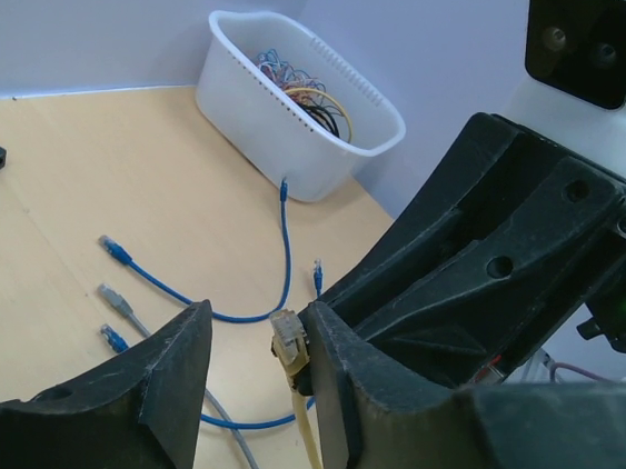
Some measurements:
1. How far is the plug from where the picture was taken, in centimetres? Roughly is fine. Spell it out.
Fifteen centimetres
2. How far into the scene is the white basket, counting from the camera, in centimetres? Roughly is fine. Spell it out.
Sixty-one centimetres
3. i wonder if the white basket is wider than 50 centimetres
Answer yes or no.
No
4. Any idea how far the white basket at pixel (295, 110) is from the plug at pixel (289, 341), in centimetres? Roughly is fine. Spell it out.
Fifty-two centimetres
